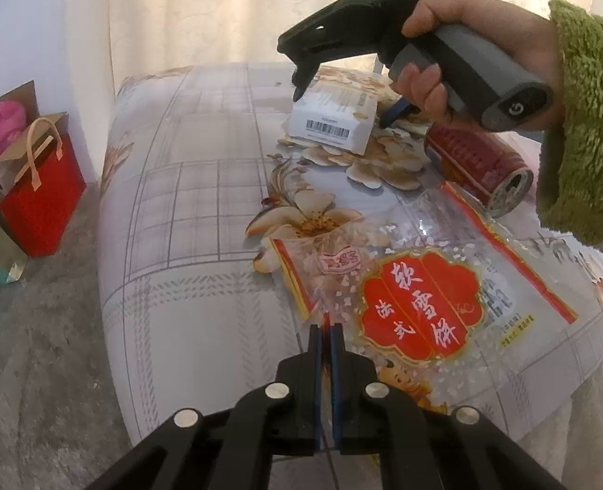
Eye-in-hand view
Question: What is the distance between the camera and point x=188, y=283?
A) 16 cm
B) 70 cm
C) 33 cm
Answer: A) 16 cm

Question: Which is farther from the spot the photo was taken from, point x=91, y=385 or point x=546, y=336?
A) point x=91, y=385
B) point x=546, y=336
Answer: A) point x=91, y=385

Question: For point x=202, y=384 and point x=251, y=208, whose distance to the camera is larger?
A) point x=202, y=384
B) point x=251, y=208
Answer: B) point x=251, y=208

